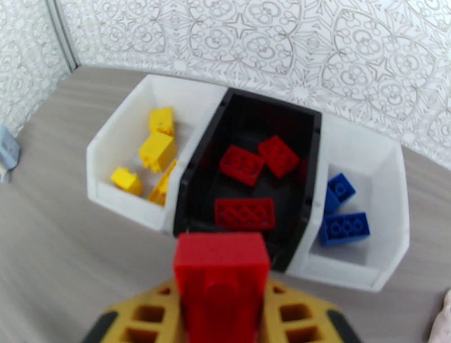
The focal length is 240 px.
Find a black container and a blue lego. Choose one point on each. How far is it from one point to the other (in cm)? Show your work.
Black container: at (246, 118), depth ≈ 29.8 cm
Blue lego: at (341, 229), depth ≈ 23.9 cm
Gap across the image ≈ 17.1 cm
Depth gap = 29.8 - 23.9 = 5.9 cm
Total distance = √(gap across the image² + depth gap²) = √(17.1² + 5.9²) = 18.1 cm
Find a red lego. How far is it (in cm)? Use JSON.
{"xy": [221, 269], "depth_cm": 6.8}
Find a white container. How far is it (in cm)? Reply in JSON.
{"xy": [370, 158], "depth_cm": 27.2}
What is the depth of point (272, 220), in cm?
24.7
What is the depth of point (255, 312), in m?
0.073
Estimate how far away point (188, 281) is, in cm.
6.9
